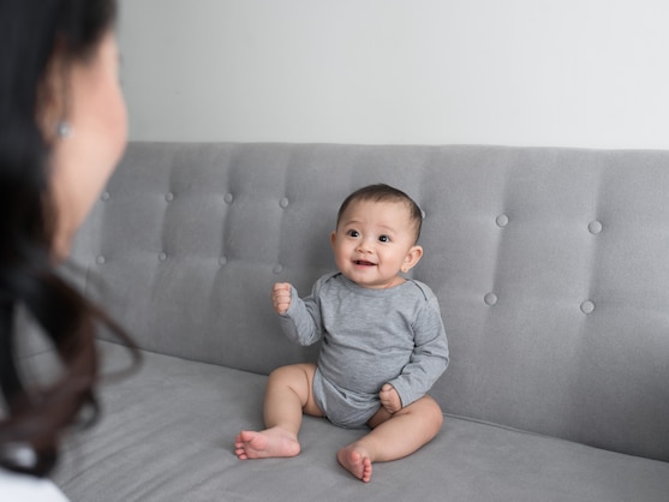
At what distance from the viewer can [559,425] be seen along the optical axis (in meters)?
1.51

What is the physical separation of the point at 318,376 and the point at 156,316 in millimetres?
625

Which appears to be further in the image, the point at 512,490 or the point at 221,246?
the point at 221,246

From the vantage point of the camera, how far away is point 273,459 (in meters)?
1.39

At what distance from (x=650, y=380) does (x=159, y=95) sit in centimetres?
185

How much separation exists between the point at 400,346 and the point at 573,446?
429 mm

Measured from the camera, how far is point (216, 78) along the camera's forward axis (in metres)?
2.33

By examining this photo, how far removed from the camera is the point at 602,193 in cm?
153

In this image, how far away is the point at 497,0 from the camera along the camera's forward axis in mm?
1790

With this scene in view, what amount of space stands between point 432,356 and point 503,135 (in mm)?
628

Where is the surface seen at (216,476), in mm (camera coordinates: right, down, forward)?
(-221, 423, 1305)

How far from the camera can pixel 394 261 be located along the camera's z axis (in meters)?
1.61

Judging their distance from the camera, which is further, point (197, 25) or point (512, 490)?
point (197, 25)

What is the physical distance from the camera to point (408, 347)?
1.63m

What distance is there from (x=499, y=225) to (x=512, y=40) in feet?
1.66

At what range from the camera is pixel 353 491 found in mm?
1252

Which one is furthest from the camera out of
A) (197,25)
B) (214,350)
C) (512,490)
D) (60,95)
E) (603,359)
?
(197,25)

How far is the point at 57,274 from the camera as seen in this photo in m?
0.54

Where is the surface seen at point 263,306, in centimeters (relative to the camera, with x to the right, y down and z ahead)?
(-19, 15, 187)

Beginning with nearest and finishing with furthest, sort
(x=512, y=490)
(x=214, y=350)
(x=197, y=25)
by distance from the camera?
(x=512, y=490)
(x=214, y=350)
(x=197, y=25)

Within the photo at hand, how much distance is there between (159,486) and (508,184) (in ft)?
3.27

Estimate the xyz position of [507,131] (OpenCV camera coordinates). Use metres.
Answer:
(0.45, -0.31, 1.80)

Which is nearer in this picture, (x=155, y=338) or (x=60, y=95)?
(x=60, y=95)
